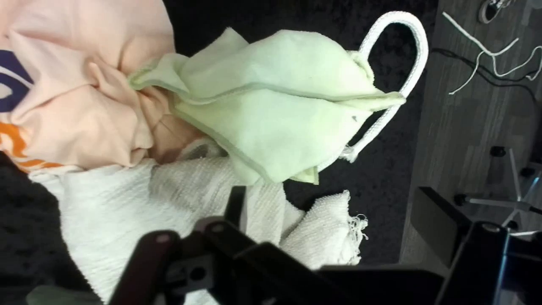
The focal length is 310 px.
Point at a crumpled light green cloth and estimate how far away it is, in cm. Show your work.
Position in the image: (271, 114)
Edges: (219, 144), (317, 32)
Apparent size = sqrt((317 - 219)^2 + (144 - 32)^2) = 149 px
Actual size ≈ 12.6 cm
Distance = focal length * actual size / apparent size = 310 * 12.6 / 149 = 26.2 cm
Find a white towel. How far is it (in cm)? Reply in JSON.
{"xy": [114, 207], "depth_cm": 22.6}
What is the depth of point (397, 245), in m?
0.479
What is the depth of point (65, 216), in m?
0.232
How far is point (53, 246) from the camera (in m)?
0.306
